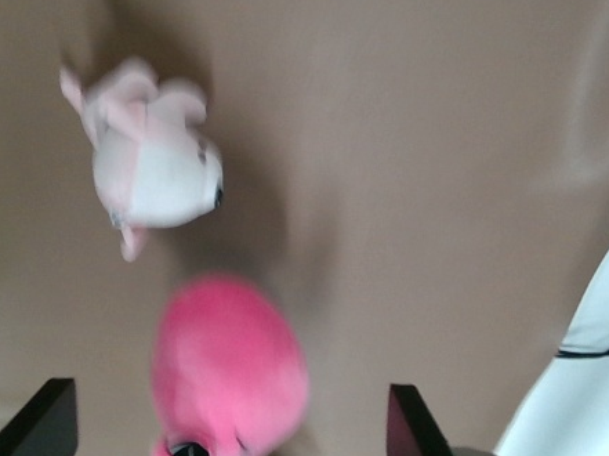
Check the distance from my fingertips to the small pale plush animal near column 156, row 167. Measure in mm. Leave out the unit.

326

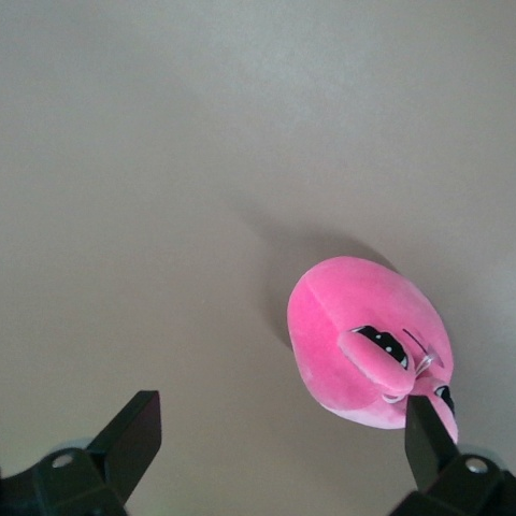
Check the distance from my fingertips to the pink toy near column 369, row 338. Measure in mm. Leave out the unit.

161

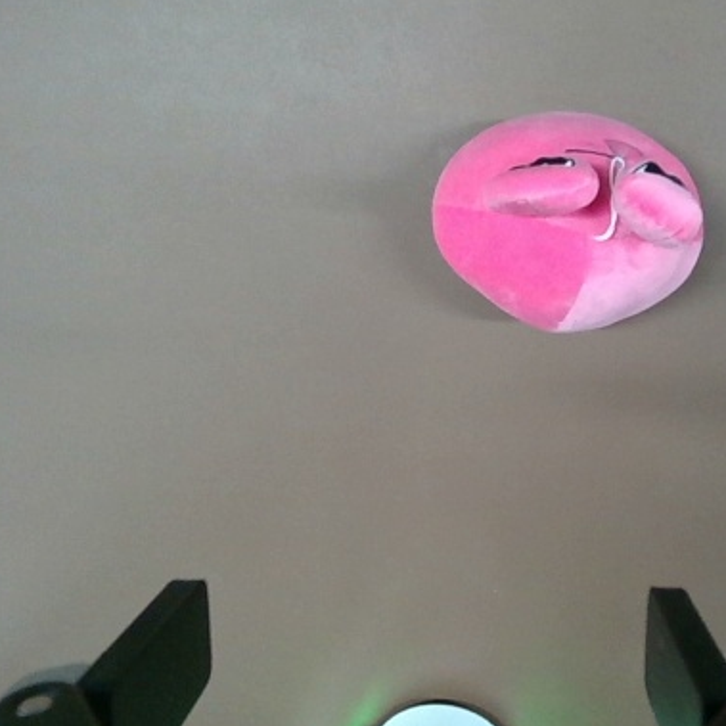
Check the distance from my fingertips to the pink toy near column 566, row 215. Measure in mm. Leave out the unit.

305

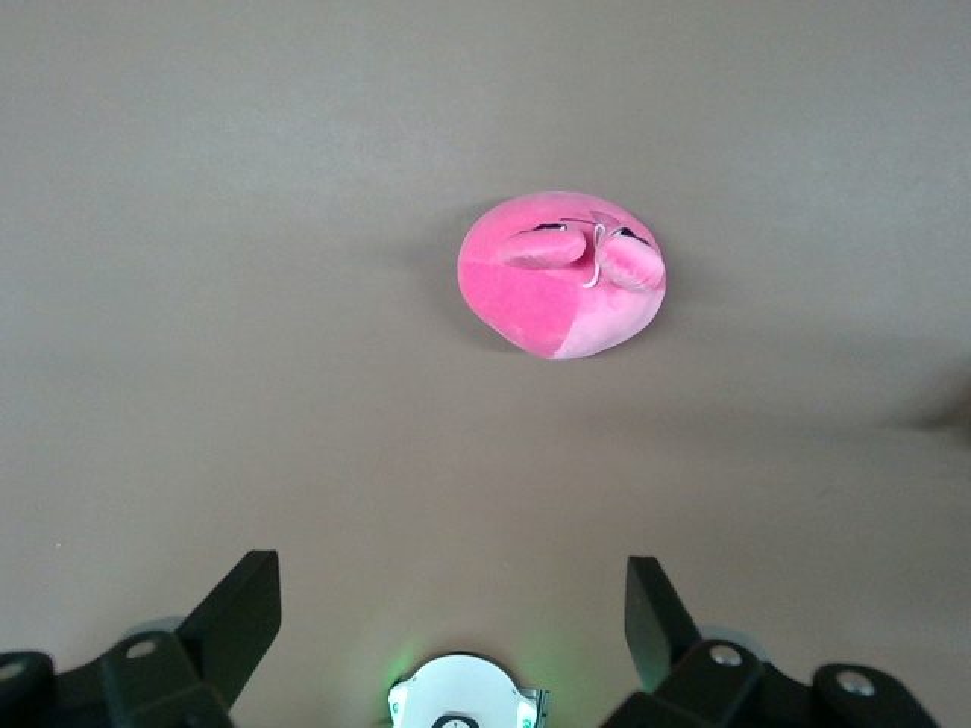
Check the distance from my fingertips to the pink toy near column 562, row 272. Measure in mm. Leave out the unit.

323

